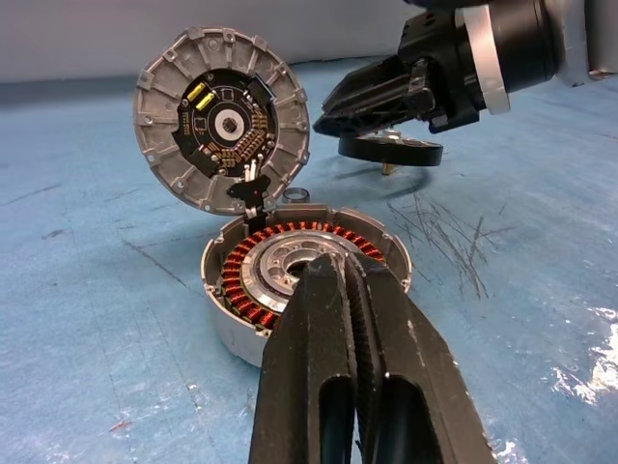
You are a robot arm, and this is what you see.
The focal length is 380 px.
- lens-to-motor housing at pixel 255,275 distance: 6.6 inches
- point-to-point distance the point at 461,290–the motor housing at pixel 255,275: 4.7 inches
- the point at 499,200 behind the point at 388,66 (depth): 2.5 inches
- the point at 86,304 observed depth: 7.4 inches
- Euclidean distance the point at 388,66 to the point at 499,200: 5.6 inches
